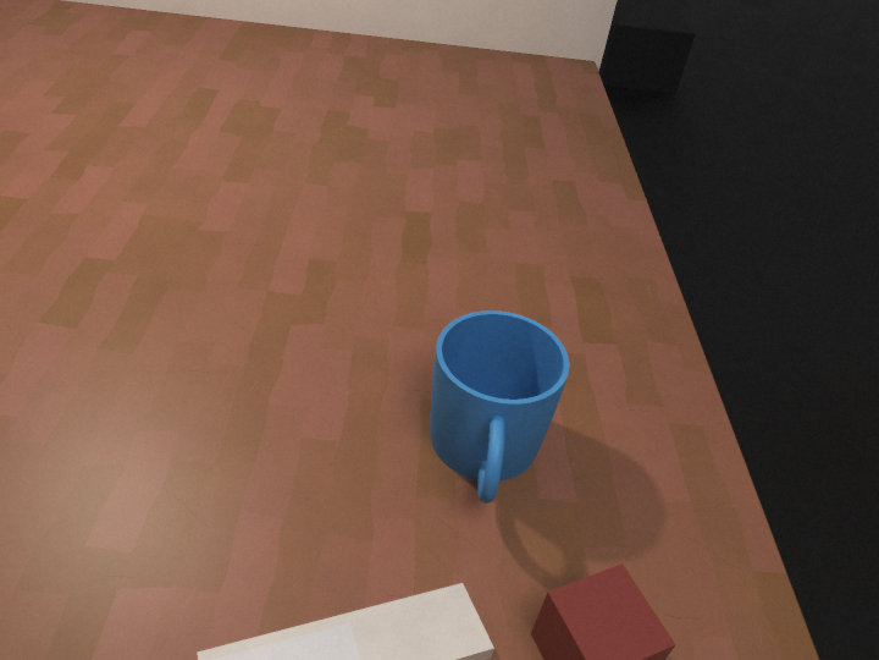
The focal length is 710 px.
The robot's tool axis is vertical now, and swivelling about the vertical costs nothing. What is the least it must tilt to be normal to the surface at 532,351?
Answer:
Around 89 deg.
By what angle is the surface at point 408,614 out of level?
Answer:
Around 15 deg.
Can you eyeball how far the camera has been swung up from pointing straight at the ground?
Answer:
Around 49 deg.
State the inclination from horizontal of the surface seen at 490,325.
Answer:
Around 89 deg.
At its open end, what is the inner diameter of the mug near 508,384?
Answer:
Around 8.2 centimeters.
